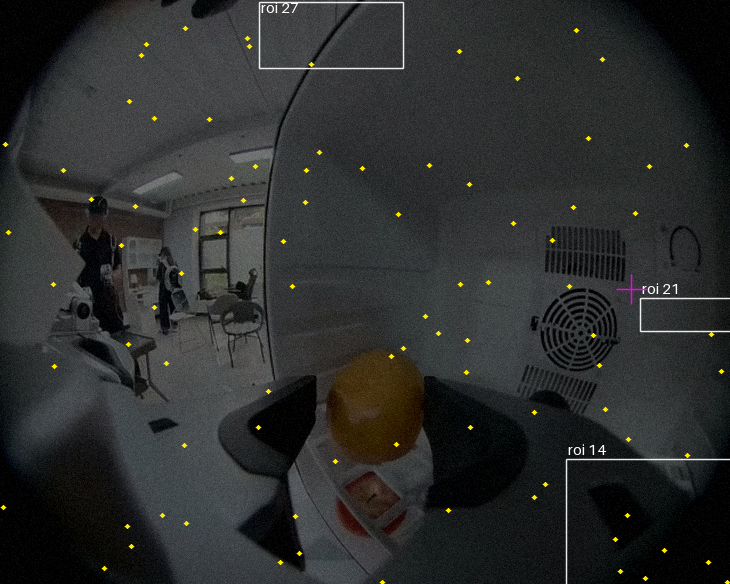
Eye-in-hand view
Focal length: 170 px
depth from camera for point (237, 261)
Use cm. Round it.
approximately 316 cm
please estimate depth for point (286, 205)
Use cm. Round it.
approximately 11 cm
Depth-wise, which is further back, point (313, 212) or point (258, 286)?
point (258, 286)
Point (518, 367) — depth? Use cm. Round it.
approximately 14 cm
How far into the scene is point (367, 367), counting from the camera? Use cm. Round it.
approximately 10 cm
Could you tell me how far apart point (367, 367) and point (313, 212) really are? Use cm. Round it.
approximately 11 cm
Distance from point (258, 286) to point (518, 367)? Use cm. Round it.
approximately 370 cm
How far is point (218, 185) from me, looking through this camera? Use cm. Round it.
approximately 251 cm
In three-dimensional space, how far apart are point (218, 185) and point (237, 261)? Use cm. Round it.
approximately 166 cm
